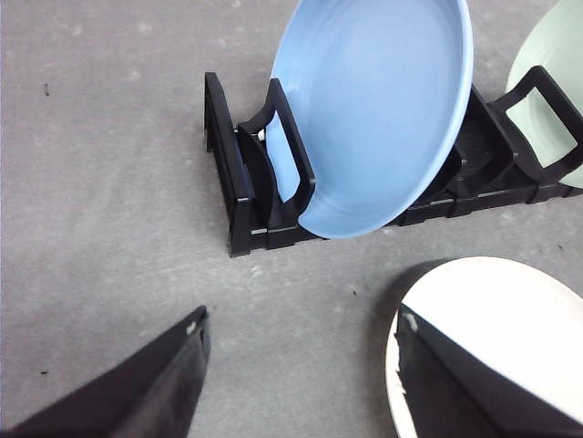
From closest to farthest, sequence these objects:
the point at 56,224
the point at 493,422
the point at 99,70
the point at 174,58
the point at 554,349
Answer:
the point at 493,422, the point at 56,224, the point at 554,349, the point at 99,70, the point at 174,58

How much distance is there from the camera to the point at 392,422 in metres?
0.288

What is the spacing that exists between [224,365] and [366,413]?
0.104 m

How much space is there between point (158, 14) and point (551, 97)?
0.419 metres

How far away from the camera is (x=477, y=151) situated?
36.2 centimetres

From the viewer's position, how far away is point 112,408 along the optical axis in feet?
0.243

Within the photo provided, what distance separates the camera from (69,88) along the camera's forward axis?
0.383 m

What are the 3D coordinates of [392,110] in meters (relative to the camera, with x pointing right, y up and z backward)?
(0.061, 0.074, -0.285)

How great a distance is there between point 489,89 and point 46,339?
51.5 cm

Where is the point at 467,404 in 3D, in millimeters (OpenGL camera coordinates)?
(31, -35, -79)

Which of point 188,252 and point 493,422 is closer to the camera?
point 493,422

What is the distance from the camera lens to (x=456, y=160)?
327mm

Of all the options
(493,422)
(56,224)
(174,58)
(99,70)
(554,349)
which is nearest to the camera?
(493,422)

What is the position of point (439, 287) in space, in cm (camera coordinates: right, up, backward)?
(11.0, -5.6, -33.5)

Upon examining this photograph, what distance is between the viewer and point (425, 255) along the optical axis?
0.367m

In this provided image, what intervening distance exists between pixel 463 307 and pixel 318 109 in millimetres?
205

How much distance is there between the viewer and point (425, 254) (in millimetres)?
367

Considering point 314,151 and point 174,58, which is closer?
point 314,151

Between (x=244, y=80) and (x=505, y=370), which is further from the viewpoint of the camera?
(x=244, y=80)

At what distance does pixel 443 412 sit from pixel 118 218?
296 mm

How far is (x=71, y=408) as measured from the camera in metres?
0.074

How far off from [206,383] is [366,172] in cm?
18.4

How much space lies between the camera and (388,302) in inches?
13.22
